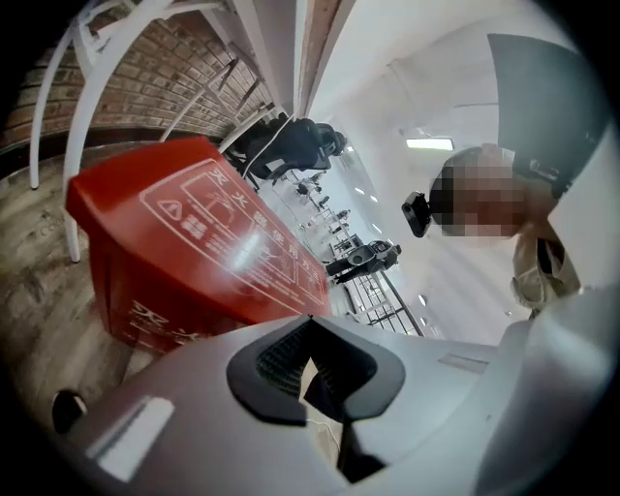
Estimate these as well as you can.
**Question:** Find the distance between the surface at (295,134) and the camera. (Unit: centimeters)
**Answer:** 93.8 cm, roughly.

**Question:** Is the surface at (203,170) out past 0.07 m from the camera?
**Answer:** Yes

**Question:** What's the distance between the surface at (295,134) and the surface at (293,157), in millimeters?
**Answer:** ~203 mm

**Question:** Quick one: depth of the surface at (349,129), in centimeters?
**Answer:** Its depth is about 301.4 cm.

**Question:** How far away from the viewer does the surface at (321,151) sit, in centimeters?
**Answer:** It's 102.4 cm away.

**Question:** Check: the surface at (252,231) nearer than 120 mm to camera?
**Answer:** No

